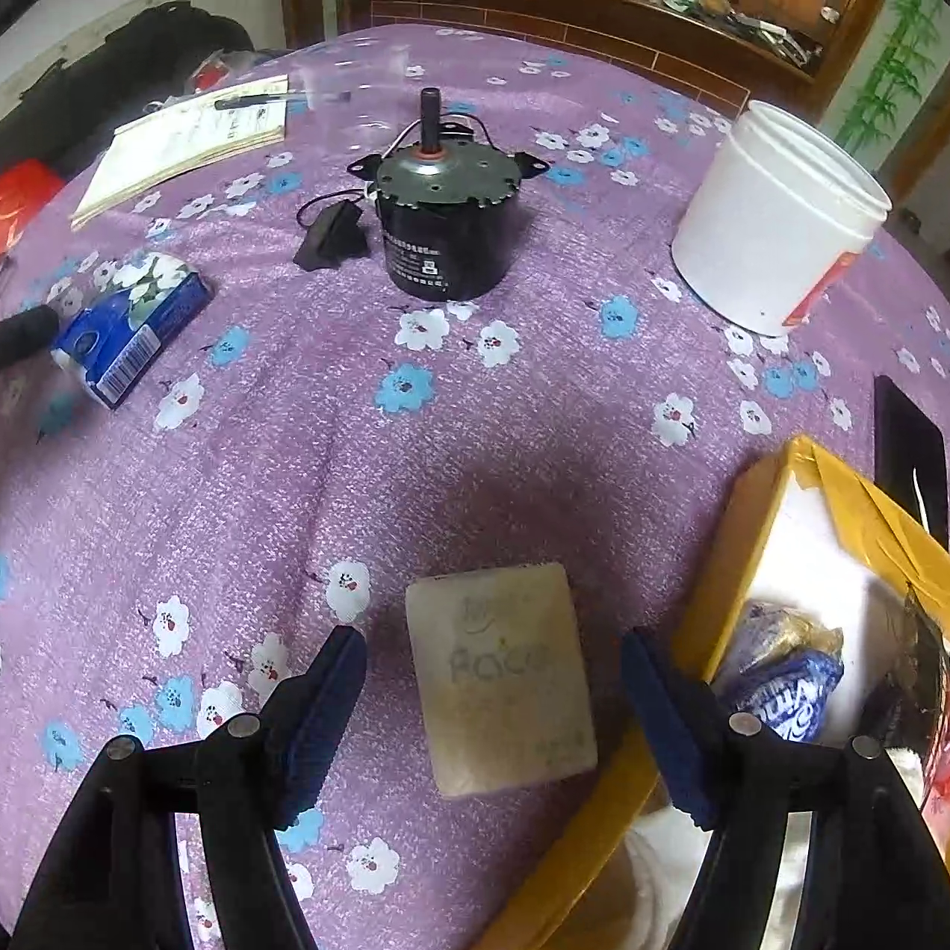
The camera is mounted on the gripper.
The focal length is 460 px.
Question: Which side of centre would the white plastic tub located at <777, 217> appear on in a copy of this photo wrongly mirrored left-to-right once, right or left?
Answer: left

Question: A crop window starts centred on the image; to bring it closer to the white plastic tub located at <777, 217>, should it slide left or right?
Answer: right

